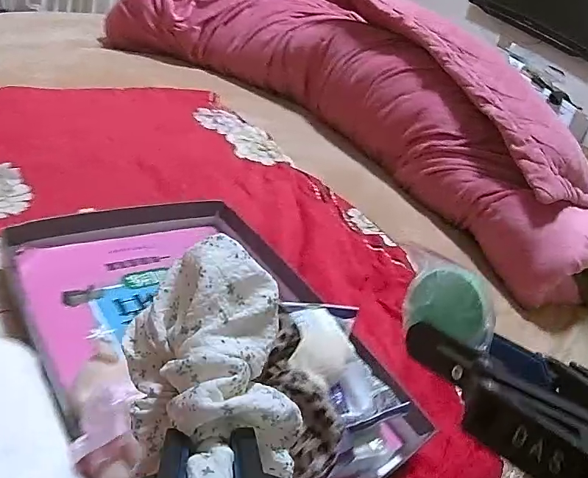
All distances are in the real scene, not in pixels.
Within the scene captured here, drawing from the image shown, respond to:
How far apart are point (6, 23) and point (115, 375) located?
4.730 ft

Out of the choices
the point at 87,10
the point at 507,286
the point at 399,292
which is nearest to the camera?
the point at 399,292

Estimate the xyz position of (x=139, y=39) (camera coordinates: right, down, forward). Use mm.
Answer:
(-371, -537, 1052)

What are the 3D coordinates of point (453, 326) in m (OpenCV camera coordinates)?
(0.076, 0.038, 0.201)

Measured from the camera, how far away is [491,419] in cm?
13.3

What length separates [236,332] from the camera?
12.4 centimetres

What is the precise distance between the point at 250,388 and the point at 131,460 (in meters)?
0.095

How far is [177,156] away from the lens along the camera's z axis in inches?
23.28

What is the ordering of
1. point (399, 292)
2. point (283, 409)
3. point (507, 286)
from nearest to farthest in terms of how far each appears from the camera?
point (283, 409) < point (399, 292) < point (507, 286)

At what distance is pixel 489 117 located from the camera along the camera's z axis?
0.659 meters

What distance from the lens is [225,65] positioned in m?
1.036

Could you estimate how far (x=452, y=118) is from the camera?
71.4 centimetres

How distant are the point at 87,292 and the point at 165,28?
35.92 inches

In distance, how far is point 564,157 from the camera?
0.590m

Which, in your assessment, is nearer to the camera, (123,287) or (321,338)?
(321,338)

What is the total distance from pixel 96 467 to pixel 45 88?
67.1cm

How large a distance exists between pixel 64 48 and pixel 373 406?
1.111 metres

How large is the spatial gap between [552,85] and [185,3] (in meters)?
1.776

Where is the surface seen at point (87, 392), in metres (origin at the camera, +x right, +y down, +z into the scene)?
(-0.105, 0.077, 0.204)

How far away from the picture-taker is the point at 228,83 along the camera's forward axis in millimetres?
1017

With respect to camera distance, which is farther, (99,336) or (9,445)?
(99,336)

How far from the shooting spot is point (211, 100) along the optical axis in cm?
81.6

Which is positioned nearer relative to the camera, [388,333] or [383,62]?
[388,333]
